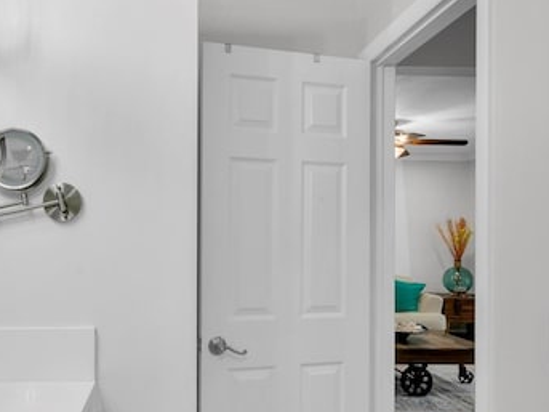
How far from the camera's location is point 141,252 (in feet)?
5.65

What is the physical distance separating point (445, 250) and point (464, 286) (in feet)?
1.82

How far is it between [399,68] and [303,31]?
0.66 meters

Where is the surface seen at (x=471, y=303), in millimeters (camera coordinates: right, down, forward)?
(2448, 1259, 7251)

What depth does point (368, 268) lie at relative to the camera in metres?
2.37

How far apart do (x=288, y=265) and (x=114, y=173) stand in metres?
0.83

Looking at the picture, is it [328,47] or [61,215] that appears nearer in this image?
[61,215]

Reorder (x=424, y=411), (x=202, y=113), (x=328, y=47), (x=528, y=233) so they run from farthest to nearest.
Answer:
(x=424, y=411)
(x=328, y=47)
(x=202, y=113)
(x=528, y=233)

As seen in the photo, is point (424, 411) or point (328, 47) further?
point (424, 411)

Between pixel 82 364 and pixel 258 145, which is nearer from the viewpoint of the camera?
pixel 82 364

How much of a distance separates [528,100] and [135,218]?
3.77ft

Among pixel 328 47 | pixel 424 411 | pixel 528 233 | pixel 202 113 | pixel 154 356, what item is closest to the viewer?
pixel 528 233

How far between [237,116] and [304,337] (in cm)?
94

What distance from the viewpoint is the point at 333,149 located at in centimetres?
232

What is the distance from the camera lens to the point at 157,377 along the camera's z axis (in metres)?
1.72

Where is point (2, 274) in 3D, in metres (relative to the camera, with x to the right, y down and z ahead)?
(-0.89, 0.23, 1.62)

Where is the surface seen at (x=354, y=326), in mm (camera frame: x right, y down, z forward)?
(326, 510, 2314)

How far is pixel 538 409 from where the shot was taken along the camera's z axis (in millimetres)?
1368

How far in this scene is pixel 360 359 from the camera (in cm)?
232

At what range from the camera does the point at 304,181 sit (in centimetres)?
225

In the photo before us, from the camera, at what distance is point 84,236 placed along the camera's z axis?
1683 mm

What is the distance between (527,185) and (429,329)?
4.87 meters

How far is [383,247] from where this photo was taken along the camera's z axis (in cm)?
243
